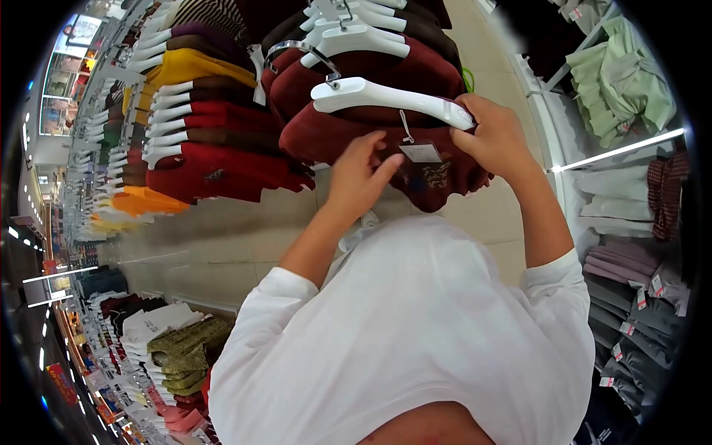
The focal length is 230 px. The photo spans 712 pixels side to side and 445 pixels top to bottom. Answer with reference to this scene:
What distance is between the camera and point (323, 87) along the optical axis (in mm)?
224

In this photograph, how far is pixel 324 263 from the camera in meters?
0.36

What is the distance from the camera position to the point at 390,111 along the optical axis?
288 millimetres

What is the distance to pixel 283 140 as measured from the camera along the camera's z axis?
38.5 cm

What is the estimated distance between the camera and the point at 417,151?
1.273 ft

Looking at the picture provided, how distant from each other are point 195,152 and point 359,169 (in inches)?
16.87

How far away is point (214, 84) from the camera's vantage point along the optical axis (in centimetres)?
46.4

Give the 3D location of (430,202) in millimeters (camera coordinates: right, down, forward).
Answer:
(261, -87, 693)

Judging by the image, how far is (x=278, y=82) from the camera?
14.55 inches

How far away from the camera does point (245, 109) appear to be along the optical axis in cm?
50.4

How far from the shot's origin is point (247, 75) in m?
0.52

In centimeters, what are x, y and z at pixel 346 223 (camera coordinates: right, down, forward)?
(-0.3, -1.0, 33.4)

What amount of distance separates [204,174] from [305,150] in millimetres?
447

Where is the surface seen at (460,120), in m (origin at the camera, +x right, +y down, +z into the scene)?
(0.140, -0.138, 0.237)
